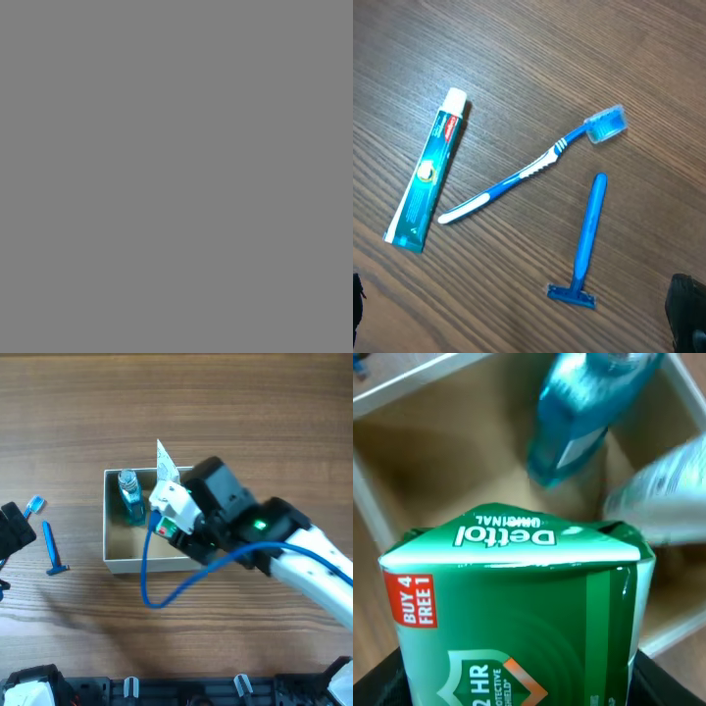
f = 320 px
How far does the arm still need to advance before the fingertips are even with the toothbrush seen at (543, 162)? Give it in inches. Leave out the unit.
7.2
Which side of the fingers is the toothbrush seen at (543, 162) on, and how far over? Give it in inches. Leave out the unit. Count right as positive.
0.9
